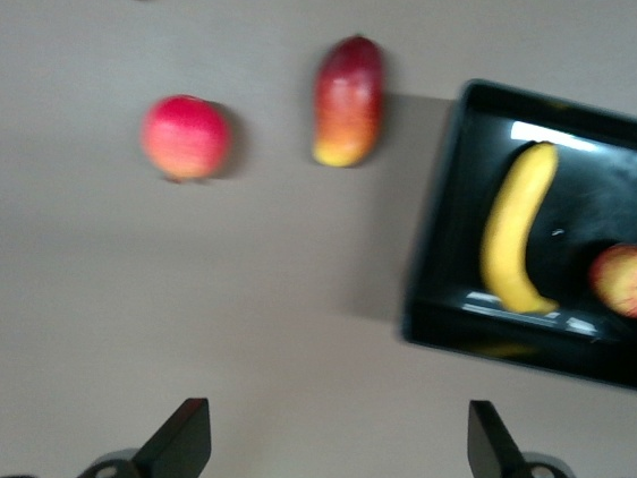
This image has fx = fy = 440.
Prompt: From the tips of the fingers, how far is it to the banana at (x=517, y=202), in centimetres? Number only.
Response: 33.5

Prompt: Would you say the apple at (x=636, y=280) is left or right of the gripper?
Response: right

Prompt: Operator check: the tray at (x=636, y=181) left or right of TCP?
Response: right

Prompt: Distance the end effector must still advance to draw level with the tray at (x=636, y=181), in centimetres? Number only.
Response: 31.5

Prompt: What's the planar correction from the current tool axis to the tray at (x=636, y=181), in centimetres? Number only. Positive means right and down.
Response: 29.9, -11.6

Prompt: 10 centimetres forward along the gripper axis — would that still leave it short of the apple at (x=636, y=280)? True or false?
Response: True

